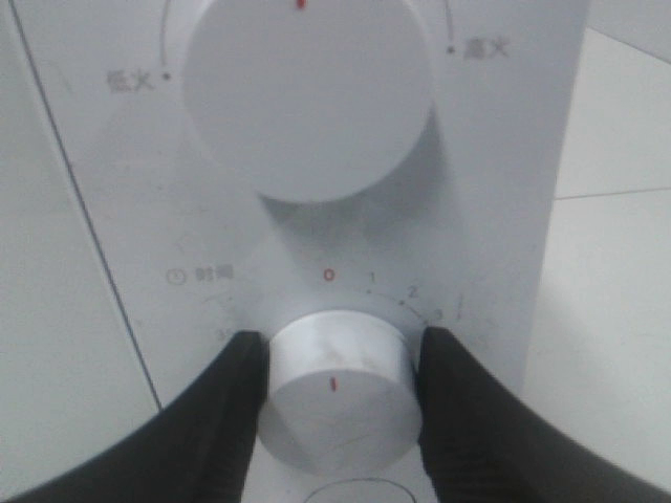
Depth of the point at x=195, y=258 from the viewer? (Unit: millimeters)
110 mm.
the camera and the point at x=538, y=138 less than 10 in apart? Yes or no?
Yes.
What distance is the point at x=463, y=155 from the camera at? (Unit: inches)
3.9 in.
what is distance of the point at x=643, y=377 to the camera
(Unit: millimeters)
257 mm.
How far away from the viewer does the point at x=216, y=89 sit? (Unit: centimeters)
7.6 cm.
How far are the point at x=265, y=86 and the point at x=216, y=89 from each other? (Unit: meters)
0.007 m.
